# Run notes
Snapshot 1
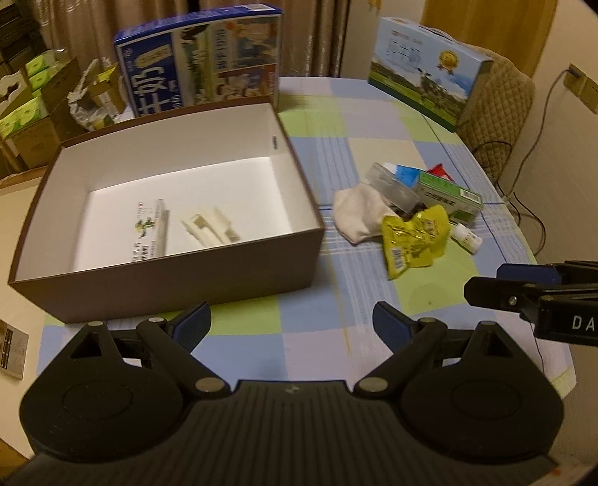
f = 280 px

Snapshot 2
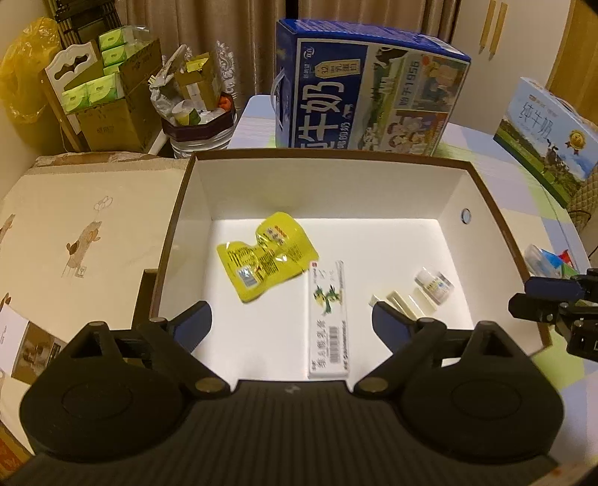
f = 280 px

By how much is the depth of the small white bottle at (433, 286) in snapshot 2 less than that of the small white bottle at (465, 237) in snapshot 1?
55 mm
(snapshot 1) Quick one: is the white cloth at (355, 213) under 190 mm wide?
yes
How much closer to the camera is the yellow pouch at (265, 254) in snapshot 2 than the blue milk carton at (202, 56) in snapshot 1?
49 mm
